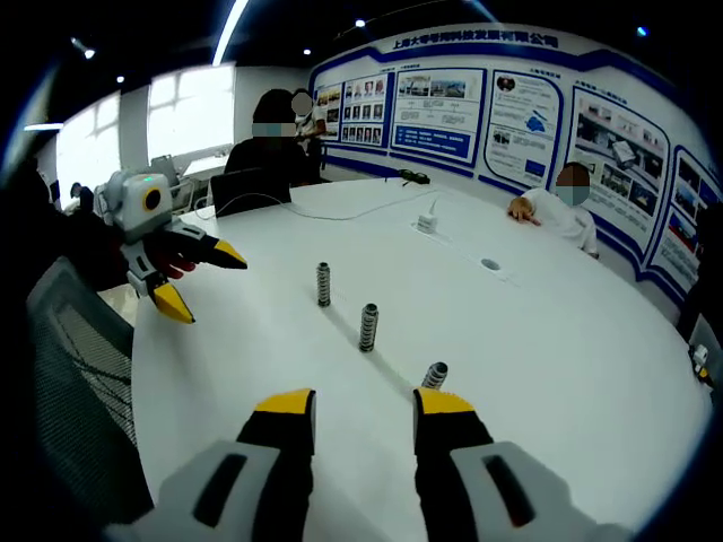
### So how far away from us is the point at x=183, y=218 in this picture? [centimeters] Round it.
55 centimeters from the camera.

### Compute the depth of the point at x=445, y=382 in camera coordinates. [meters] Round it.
Approximately 0.21 meters.

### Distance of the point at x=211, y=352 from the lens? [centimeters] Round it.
21 centimeters or so.

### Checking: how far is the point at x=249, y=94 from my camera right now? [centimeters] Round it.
That's 297 centimeters.

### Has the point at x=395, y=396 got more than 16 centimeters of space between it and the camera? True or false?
True.

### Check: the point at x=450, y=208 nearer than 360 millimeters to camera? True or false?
False.

